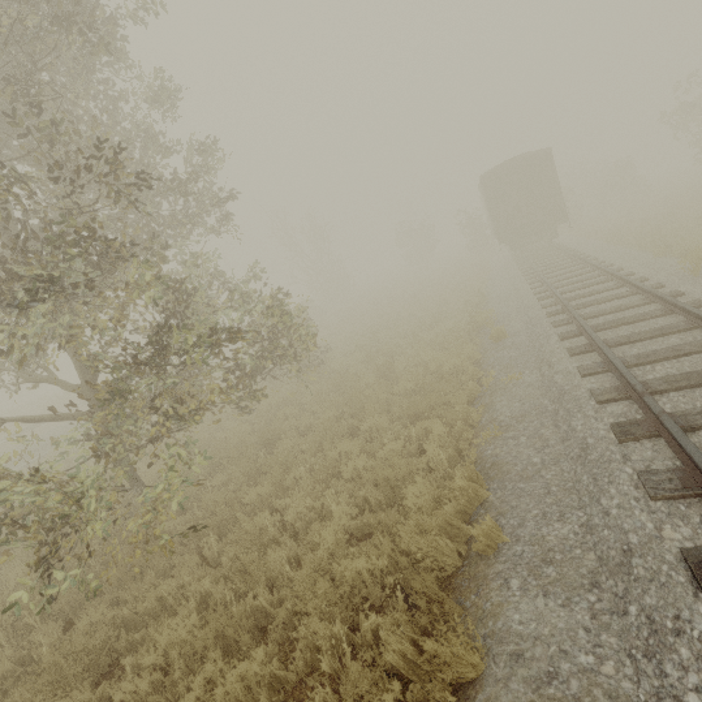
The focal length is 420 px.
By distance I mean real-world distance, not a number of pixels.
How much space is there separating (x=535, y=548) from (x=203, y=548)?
512 centimetres

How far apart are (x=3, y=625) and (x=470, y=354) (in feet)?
32.5

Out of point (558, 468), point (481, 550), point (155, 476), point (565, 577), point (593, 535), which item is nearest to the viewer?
point (565, 577)

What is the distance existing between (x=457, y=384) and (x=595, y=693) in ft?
21.8

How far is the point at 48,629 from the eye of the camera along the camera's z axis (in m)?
5.83

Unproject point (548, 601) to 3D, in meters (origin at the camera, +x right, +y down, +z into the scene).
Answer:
(1.60, 2.03, 3.40)

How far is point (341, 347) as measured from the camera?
18624 mm

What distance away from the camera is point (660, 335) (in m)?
7.00

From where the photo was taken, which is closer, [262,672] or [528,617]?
[528,617]

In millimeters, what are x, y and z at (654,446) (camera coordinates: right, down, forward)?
(3256, 1021, 4487)

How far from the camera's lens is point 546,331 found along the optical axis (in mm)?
9427

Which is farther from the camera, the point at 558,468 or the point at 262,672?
the point at 558,468

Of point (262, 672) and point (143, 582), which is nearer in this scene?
point (262, 672)

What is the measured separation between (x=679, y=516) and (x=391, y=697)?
2810mm

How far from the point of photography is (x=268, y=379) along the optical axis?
631 inches

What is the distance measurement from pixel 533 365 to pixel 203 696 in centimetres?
719

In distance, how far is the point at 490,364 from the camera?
9399mm

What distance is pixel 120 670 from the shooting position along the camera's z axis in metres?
5.11

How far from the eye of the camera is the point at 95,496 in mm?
4848

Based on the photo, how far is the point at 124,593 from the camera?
6131 mm

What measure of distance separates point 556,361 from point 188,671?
23.4 feet

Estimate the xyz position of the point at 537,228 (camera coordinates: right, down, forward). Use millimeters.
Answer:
(9540, -6272, 21329)

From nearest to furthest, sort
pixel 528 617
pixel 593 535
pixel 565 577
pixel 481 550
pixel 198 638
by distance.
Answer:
1. pixel 528 617
2. pixel 565 577
3. pixel 593 535
4. pixel 481 550
5. pixel 198 638
